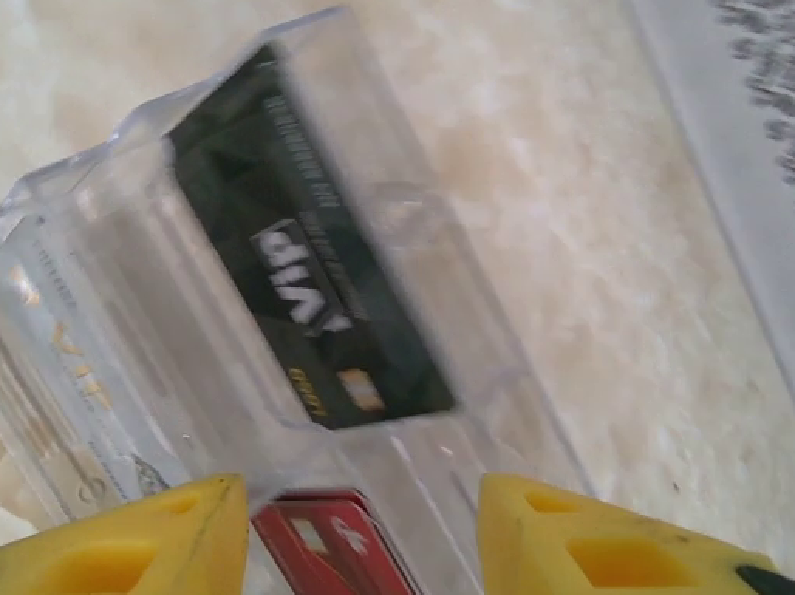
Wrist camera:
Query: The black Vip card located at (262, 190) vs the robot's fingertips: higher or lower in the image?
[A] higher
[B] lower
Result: A
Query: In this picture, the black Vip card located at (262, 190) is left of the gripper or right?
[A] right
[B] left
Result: B
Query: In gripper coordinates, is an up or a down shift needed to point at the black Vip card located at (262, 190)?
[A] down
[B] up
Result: B
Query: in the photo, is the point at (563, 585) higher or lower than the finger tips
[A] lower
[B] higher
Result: A
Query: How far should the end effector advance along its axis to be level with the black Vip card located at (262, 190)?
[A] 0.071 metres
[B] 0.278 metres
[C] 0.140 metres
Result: A
